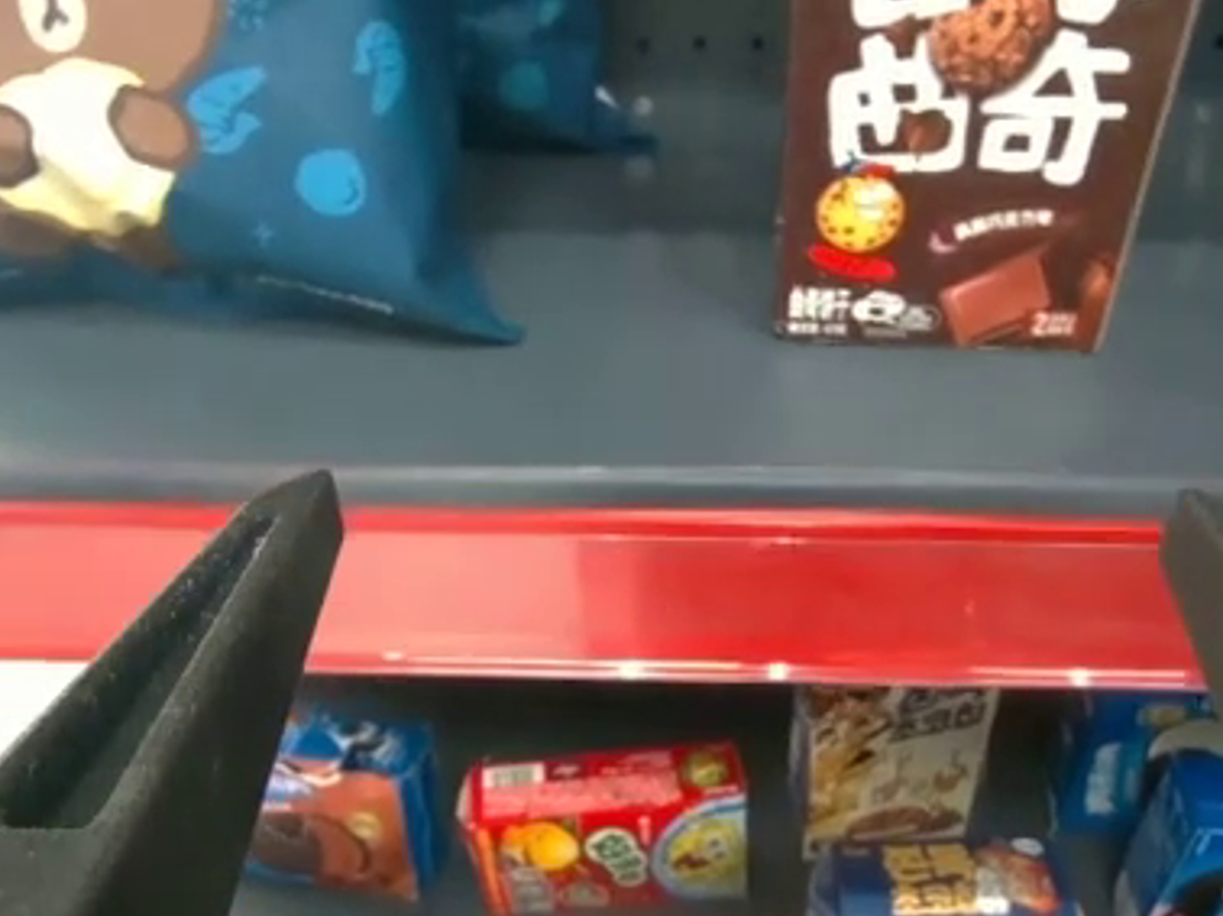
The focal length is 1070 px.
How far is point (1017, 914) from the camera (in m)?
0.435
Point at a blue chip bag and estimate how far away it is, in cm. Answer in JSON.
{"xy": [173, 144], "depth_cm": 25.2}
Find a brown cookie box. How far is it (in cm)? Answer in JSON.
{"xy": [978, 92], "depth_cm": 24.5}
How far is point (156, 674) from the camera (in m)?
0.094
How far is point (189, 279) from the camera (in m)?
0.284
